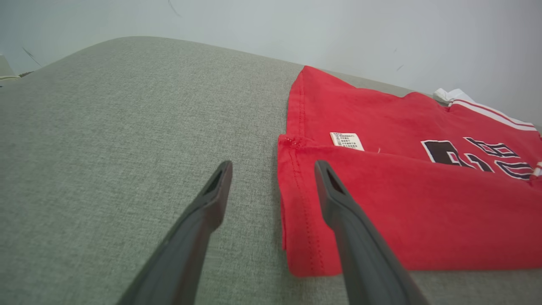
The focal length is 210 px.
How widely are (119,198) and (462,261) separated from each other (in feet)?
0.737

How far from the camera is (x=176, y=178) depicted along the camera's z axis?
13.7cm

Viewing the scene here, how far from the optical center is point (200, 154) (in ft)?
0.500

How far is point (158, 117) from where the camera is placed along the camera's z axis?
17.2 cm

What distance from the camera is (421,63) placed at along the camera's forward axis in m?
0.500

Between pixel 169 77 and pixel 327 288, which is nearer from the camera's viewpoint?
pixel 327 288

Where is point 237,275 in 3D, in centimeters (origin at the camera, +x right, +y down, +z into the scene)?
(-1.7, 6.0, 10.8)

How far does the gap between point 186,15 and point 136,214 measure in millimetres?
515

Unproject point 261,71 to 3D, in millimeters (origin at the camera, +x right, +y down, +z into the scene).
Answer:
(-11, -122, 273)

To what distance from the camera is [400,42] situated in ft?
1.553

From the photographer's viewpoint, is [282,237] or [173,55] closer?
[282,237]

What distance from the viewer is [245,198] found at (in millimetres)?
135

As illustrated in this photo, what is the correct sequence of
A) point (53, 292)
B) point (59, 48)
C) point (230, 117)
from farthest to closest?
point (59, 48) > point (230, 117) > point (53, 292)

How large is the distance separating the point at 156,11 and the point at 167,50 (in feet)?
0.895

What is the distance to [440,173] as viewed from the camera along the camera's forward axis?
0.519ft

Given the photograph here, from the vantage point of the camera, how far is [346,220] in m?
0.073

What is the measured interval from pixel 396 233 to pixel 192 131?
166mm

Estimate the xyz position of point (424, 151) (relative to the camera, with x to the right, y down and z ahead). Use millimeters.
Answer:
(152, -11, 196)

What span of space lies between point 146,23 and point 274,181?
0.554 m

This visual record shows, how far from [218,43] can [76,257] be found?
524mm

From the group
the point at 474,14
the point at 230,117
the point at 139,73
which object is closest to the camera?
the point at 230,117

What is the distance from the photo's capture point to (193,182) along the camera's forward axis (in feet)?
0.448

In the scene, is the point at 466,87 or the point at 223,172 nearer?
the point at 223,172
